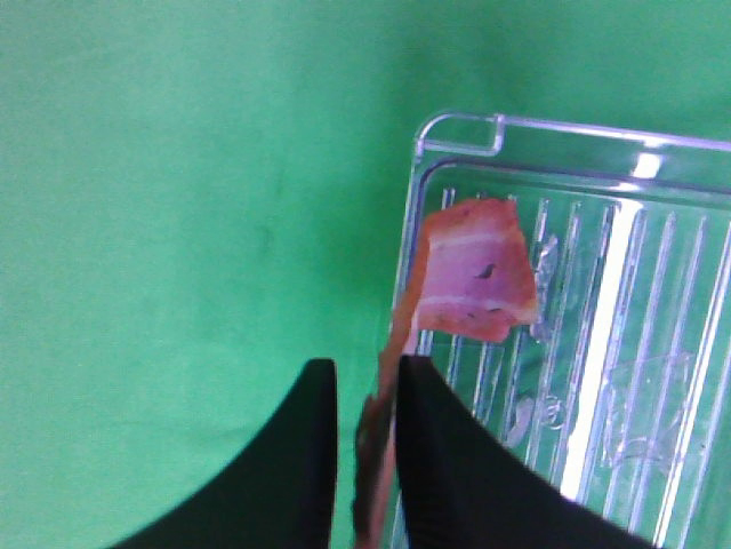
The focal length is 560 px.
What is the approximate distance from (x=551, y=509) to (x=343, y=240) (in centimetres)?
13.6

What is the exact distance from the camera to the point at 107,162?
7.45 inches

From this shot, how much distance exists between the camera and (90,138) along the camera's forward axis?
0.19m

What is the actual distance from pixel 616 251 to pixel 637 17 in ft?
0.25

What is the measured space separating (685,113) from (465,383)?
0.12 m

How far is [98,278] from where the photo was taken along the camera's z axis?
0.20 meters

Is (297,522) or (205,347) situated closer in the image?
(297,522)

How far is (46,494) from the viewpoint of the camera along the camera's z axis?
0.692ft

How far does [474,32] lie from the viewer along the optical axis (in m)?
0.18

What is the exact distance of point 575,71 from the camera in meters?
0.19

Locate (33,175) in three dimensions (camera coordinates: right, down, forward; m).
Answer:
(-0.110, -0.025, 0.190)

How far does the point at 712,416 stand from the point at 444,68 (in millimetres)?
158

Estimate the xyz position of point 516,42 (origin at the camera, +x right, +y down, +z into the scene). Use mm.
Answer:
(50, -67, 184)

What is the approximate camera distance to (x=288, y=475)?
0.07 metres

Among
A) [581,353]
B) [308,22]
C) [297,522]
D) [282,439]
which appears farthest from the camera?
[581,353]

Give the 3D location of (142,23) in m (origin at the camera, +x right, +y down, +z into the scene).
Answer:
(-0.071, -0.072, 0.181)

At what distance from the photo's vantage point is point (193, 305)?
7.82 inches

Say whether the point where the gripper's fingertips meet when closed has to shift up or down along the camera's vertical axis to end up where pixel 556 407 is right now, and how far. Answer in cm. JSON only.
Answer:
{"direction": "down", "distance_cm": 2.6}

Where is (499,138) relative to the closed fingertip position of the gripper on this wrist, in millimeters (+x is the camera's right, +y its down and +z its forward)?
(36, -61, 27)

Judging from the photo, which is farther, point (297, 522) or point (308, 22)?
point (308, 22)

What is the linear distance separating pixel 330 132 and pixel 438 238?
5.0cm

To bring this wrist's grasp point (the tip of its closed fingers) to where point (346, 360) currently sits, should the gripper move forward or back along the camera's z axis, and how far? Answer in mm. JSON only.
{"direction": "forward", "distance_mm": 82}

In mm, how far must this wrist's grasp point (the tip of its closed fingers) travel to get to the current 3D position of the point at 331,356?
83

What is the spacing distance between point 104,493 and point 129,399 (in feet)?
0.13

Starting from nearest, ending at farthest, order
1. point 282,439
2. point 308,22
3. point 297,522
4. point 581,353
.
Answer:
point 297,522
point 282,439
point 308,22
point 581,353

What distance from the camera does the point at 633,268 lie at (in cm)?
19.8

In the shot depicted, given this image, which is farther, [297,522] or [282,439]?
[282,439]
